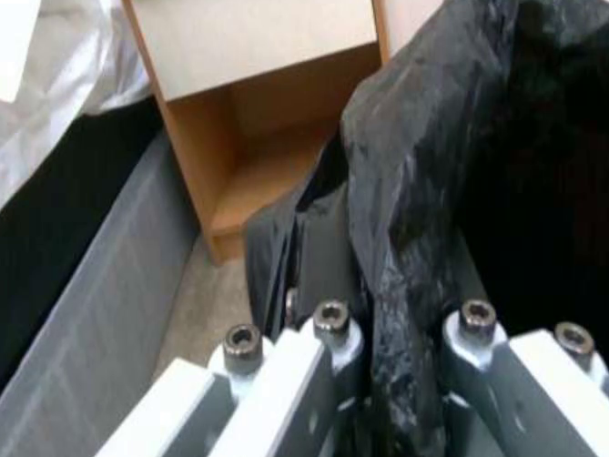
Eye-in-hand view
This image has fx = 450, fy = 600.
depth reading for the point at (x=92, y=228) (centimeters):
68
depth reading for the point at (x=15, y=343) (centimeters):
52
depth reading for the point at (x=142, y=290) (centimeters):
75
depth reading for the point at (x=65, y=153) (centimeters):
64
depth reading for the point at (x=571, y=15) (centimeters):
13
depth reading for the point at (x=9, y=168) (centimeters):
50
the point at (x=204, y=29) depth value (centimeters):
71
